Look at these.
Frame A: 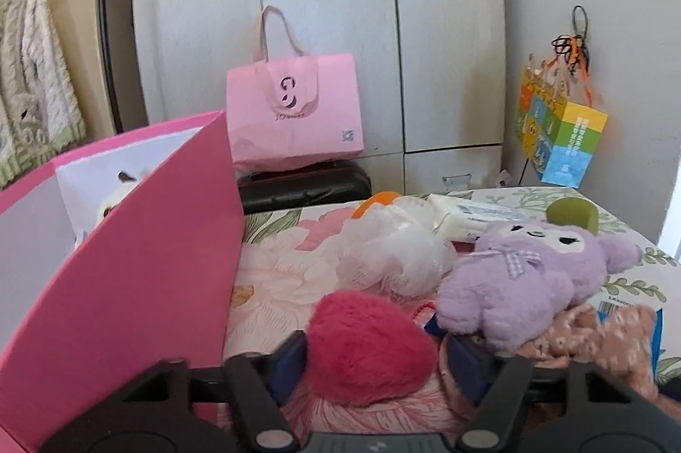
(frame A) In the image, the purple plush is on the right.
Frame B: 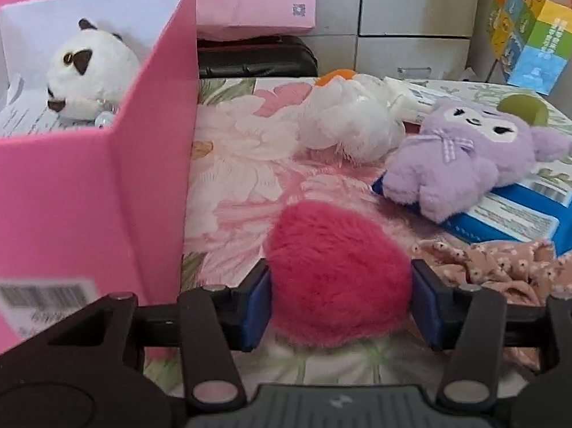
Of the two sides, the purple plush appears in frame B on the right.
